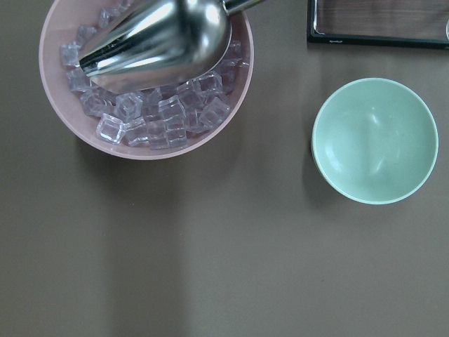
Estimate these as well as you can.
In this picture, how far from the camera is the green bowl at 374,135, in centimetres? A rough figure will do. About 39 cm.
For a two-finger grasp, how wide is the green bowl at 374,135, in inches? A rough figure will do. About 5 in.
